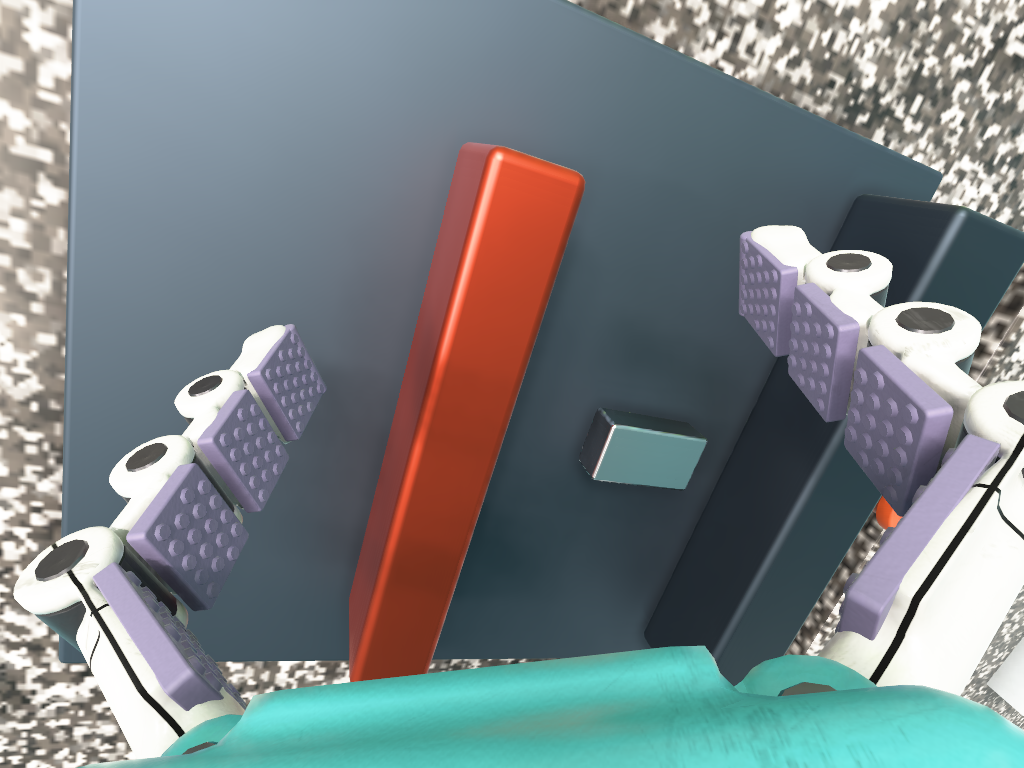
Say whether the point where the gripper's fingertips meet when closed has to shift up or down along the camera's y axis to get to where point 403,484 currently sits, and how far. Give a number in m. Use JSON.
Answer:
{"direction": "down", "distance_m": 0.051}

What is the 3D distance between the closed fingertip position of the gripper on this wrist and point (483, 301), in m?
0.016

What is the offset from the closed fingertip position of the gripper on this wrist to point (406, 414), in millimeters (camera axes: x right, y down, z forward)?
(-37, 29, 43)

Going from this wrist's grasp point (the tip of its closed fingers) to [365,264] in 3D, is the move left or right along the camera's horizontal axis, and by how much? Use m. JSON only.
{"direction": "left", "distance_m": 0.052}

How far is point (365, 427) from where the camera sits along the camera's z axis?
219 millimetres

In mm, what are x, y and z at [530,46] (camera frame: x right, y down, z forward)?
(6, -109, 180)

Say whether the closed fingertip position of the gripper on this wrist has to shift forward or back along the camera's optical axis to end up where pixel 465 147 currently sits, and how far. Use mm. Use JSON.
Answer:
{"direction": "forward", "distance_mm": 28}

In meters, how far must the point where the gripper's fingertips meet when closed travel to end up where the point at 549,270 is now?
0.022

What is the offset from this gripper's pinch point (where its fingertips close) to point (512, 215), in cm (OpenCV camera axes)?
(-0.1, -2.8, 0.4)

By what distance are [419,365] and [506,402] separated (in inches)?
1.29

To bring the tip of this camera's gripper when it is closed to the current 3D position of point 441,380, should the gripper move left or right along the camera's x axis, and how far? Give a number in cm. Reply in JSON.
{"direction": "left", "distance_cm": 2.2}

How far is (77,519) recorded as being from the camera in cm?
20.4

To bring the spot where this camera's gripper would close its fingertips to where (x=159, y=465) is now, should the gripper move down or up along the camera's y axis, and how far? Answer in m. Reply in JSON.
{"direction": "down", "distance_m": 0.034}

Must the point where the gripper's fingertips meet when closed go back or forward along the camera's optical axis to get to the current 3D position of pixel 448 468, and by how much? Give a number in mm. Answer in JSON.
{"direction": "forward", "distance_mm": 32}

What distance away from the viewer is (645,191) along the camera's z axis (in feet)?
0.688

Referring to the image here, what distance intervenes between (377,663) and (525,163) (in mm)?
182

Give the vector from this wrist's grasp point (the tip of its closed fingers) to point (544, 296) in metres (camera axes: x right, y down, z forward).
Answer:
(0.009, -0.008, 0.016)

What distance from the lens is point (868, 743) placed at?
36 millimetres

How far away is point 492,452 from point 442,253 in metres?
0.067

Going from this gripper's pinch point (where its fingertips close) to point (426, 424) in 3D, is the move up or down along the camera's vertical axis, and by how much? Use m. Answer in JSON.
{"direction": "down", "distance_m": 0.031}
